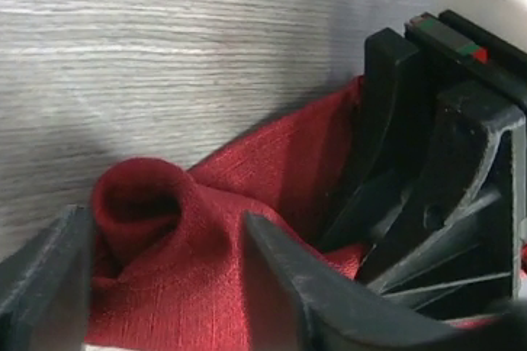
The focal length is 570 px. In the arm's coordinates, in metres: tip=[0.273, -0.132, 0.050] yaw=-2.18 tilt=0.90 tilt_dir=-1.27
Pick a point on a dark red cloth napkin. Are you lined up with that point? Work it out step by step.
Dark red cloth napkin: at (169, 222)
Spot straight below the gripper: (105, 198)
Error right in the image ≈ 0.014 m
Error up in the image ≈ -0.006 m
Image right, in the arm's axes = (cos(yaw), sin(yaw)) = (cos(-2.18), sin(-2.18)) = (-0.572, -0.820)
Image up, in the arm's axes = (-sin(yaw), cos(yaw)) = (0.820, -0.572)
Move = error right * image right + error up * image up = 0.014 * (-0.572, -0.820) + (-0.006) * (0.820, -0.572) = (-0.013, -0.008) m
Target = tip + move = (0.273, -0.132) + (-0.013, -0.008) = (0.260, -0.140) m
Length of the move = sqrt((-0.013)^2 + (-0.008)^2) = 0.015 m
Lined up (within 0.02 m)? 0.015 < 0.02, so yes
